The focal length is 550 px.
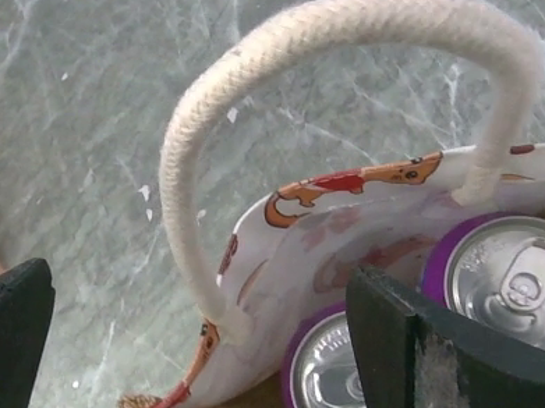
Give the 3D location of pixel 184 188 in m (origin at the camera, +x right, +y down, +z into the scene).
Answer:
(-0.021, -0.004, 0.128)

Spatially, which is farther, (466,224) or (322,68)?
(322,68)

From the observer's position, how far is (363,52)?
0.361 metres

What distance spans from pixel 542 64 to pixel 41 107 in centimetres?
33.4

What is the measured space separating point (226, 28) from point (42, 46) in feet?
0.473

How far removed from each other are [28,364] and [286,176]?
0.237 metres

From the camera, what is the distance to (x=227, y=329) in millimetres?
193

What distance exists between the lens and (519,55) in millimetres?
111

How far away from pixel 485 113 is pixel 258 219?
7.78 inches

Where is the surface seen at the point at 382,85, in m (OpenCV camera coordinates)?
(0.069, -0.075, 0.353)

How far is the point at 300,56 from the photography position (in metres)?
0.097

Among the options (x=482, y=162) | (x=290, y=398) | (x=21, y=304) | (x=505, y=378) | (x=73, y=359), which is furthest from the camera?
(x=73, y=359)

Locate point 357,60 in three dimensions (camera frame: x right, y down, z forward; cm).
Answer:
(5.4, -9.2, 36.0)

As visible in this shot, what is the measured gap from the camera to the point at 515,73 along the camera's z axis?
0.118 meters

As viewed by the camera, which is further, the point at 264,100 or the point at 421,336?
the point at 264,100

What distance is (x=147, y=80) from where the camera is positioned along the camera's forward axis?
1.251 ft

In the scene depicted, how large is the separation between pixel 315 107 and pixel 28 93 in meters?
0.214

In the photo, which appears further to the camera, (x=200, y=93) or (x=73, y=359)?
(x=73, y=359)

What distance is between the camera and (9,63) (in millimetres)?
404

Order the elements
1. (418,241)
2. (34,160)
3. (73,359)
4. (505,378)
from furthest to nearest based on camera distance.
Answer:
(34,160) → (73,359) → (418,241) → (505,378)

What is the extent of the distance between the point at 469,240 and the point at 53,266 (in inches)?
10.47

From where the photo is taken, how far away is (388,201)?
0.216 m

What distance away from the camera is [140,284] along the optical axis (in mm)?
345
